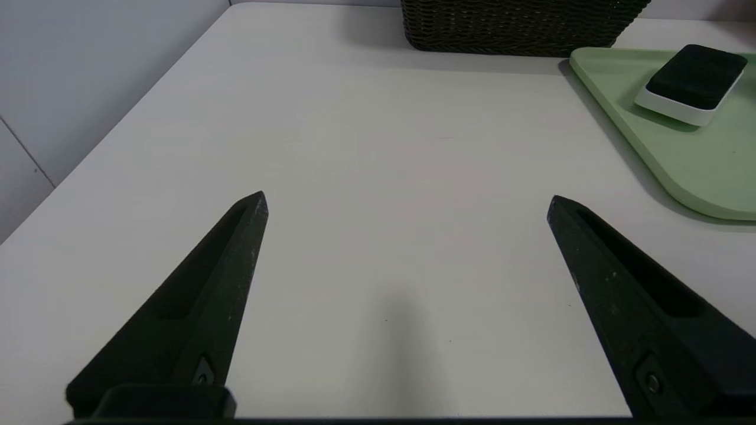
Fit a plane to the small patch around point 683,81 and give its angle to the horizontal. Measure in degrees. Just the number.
3

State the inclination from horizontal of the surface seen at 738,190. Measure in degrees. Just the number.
1

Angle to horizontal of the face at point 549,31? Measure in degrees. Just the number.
73

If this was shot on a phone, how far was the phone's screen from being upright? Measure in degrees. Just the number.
44

